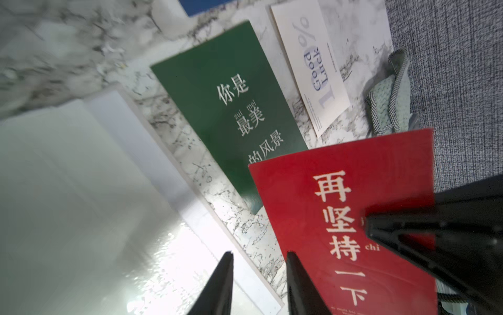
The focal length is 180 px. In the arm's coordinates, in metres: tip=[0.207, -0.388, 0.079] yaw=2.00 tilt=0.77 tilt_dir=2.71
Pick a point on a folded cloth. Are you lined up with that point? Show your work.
Folded cloth: at (392, 95)
Spot straight below the gripper: (213, 226)
Gap right in the picture ≈ 0.315 m
Gap up in the picture ≈ 0.156 m
Picture right, in the arm's axes = (cos(yaw), sin(yaw)) = (cos(2.00), sin(2.00)) = (-0.416, 0.909)
Picture up, in the arm's axes = (-sin(yaw), cos(yaw)) = (-0.909, -0.416)
Move = gap right × picture right + gap up × picture up = 0.315 × (-0.416, 0.909) + 0.156 × (-0.909, -0.416) = (-0.273, 0.221) m
Target = tip + move = (0.207, -0.388) + (-0.273, 0.221) = (-0.066, -0.167) m
Distance to move = √((-0.273)² + 0.221²) = 0.351 m
Lined up (within 0.02 m)? 0.351 ≥ 0.02, so no
